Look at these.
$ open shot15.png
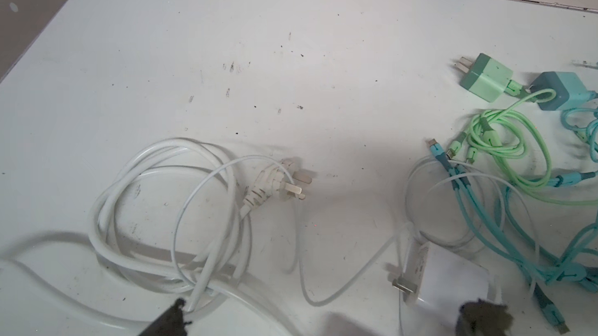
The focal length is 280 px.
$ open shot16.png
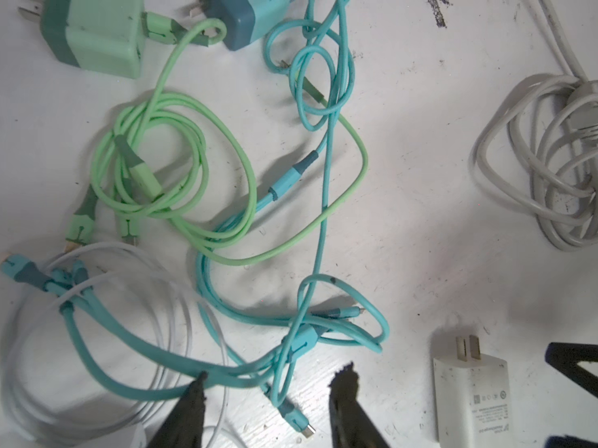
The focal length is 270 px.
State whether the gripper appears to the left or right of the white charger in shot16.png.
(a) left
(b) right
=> (a) left
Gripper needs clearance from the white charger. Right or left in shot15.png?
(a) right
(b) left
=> (b) left
